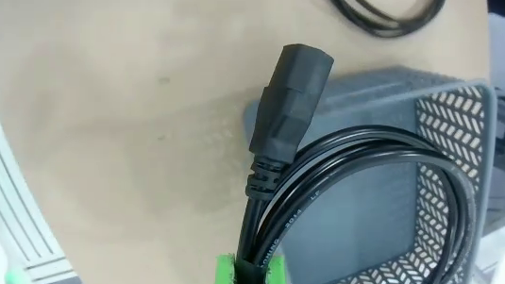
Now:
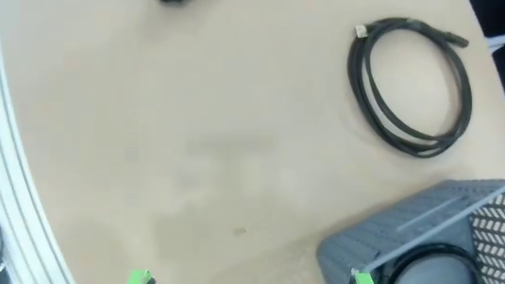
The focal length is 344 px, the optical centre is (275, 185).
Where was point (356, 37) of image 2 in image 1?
out of view
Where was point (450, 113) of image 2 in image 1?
[421, 0]
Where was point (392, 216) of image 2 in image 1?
[328, 87]
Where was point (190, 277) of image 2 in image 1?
[111, 125]
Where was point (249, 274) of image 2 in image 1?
[171, 126]
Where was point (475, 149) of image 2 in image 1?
[439, 44]
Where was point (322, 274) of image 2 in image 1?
[247, 135]
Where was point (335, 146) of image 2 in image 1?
[280, 5]
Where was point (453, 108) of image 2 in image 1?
out of view
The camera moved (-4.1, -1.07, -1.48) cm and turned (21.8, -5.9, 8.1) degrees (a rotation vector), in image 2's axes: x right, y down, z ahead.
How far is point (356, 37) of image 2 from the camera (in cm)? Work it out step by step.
In image 1: out of view, so can't triangulate
Depth ≈ 35.4 cm
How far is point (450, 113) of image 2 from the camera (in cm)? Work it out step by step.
In image 1: (421, 0)
Lens distortion: too large to triangulate
Depth ≈ 38.3 cm
